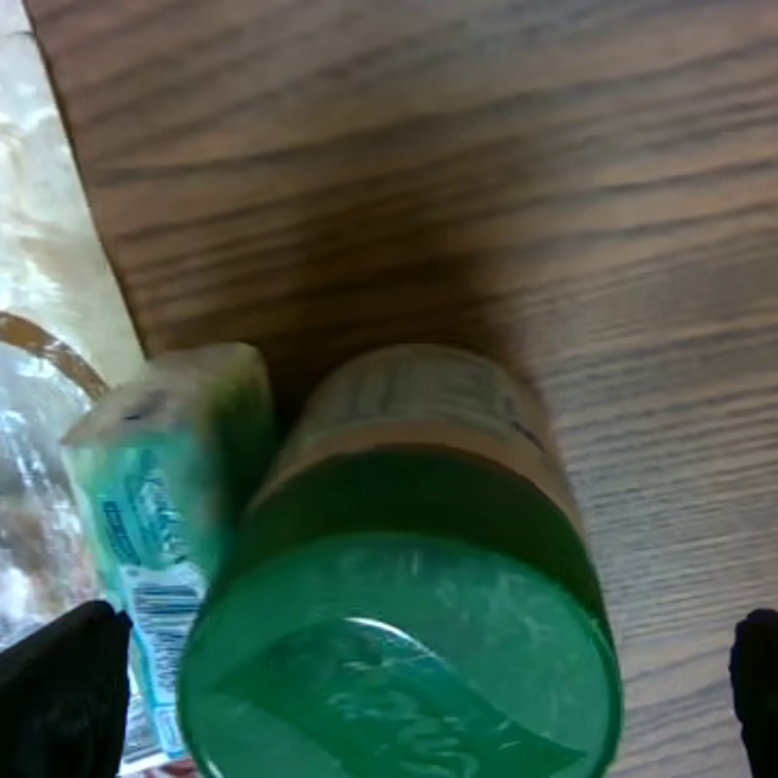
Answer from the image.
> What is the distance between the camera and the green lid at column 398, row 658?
3.7 in
